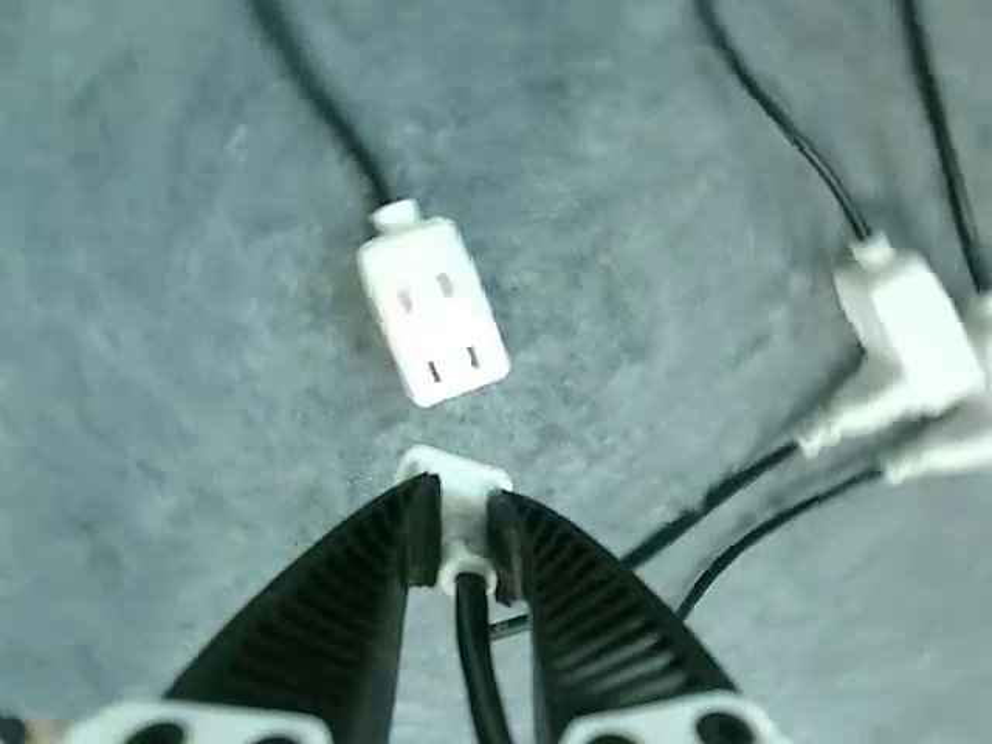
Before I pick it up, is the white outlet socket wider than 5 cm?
no

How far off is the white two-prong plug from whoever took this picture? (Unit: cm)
Estimated at 12.8 cm.

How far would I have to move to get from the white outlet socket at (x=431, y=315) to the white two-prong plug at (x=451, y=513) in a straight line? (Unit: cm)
I'd say 7.7 cm.

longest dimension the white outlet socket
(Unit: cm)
5.7 cm end to end.

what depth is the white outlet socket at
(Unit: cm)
19.2 cm.

